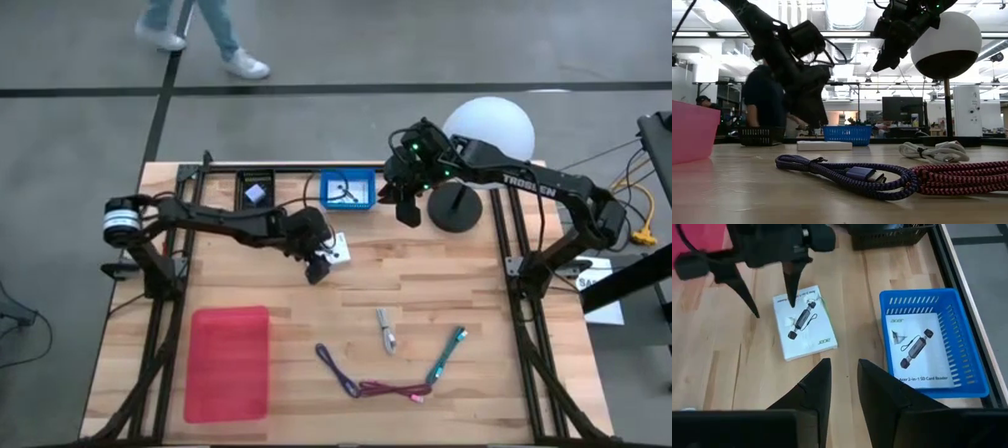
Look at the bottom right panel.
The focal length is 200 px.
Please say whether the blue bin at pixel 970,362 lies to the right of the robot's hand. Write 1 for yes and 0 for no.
1

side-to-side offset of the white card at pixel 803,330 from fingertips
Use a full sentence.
Lining my fingers up with the white card at pixel 803,330 takes a sideways move of 5.0 cm to the left.

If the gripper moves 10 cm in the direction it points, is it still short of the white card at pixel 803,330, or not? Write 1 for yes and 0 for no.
1

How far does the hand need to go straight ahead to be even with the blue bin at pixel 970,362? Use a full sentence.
Projected onto the approach axis, the distance from the fingertips to the blue bin at pixel 970,362 comes to 13.7 cm.

